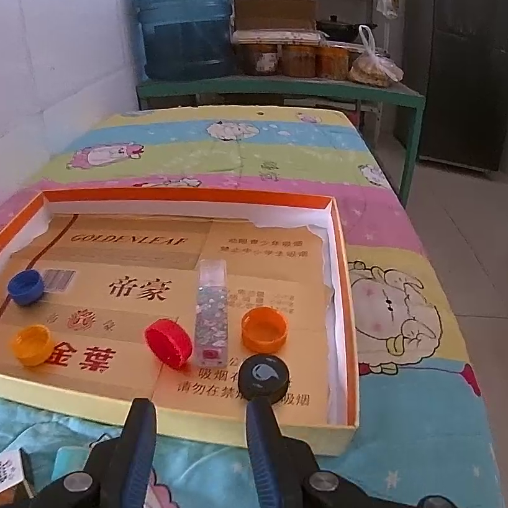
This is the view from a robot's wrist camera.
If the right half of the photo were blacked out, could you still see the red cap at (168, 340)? yes
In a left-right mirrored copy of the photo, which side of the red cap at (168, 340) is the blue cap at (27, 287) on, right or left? right
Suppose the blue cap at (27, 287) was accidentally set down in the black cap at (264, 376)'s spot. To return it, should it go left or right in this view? left
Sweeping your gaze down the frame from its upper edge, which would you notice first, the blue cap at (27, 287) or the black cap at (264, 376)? the blue cap
